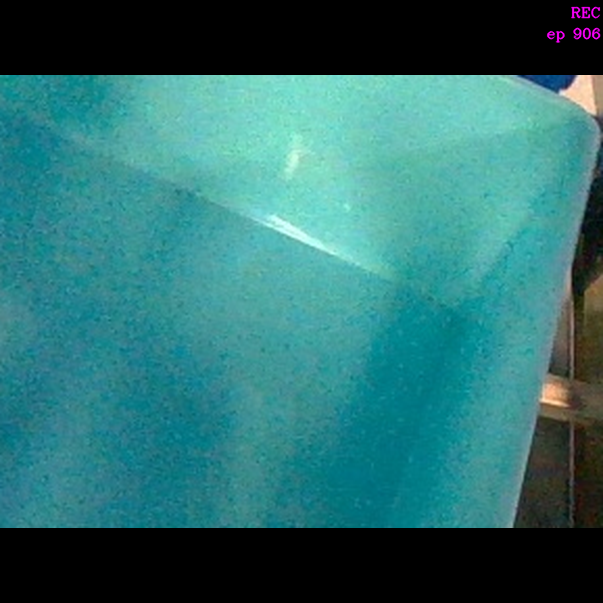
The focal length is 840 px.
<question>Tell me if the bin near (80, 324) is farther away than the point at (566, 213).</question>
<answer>yes</answer>
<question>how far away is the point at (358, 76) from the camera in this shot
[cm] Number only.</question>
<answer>28.9</answer>
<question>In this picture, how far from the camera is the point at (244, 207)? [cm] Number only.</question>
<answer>33.8</answer>
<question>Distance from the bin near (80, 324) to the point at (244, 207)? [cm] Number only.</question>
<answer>7.9</answer>
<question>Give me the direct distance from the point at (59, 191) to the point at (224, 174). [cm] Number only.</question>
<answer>6.3</answer>
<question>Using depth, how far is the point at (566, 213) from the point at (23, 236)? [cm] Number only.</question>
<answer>19.5</answer>
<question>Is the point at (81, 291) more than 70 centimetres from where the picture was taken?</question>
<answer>no</answer>
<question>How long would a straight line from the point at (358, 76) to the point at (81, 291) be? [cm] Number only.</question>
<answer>12.5</answer>
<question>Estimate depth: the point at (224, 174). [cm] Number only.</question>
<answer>33.2</answer>
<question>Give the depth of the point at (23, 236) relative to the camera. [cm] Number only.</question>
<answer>32.1</answer>
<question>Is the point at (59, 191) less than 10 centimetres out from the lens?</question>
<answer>no</answer>
